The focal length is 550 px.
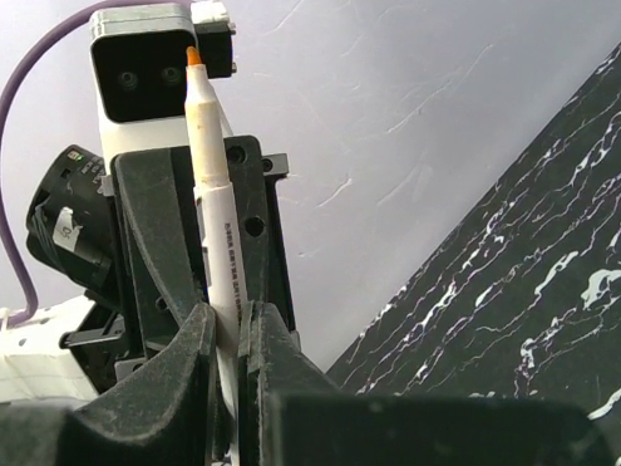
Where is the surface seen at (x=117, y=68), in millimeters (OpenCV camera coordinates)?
(-77, -65, 212)

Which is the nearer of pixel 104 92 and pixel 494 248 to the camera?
pixel 104 92

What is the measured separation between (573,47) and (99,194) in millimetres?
635

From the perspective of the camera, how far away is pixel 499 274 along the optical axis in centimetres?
58.0

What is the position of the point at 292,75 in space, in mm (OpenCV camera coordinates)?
(-23, -191, 669)

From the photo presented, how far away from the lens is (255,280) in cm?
18.8

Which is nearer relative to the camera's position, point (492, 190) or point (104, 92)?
point (104, 92)

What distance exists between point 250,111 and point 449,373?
1.251ft

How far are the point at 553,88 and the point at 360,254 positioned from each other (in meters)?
0.31

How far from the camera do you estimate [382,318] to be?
721 millimetres

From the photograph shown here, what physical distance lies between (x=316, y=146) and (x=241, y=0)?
0.19m

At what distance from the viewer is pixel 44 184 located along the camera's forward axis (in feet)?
0.90

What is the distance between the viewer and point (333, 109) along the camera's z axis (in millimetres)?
686

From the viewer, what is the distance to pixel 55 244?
28.7 centimetres

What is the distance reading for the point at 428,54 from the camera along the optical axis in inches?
26.81

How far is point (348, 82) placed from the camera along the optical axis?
2.229 ft

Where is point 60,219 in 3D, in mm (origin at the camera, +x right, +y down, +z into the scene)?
(-133, -7, 279)

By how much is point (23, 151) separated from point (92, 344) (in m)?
0.43

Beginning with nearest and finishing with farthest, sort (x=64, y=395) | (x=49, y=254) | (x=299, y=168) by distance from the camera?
(x=49, y=254)
(x=64, y=395)
(x=299, y=168)

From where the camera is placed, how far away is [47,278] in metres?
0.70

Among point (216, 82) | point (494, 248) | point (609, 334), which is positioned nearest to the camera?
point (609, 334)

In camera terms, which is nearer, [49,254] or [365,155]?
[49,254]

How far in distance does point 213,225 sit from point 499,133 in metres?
0.65
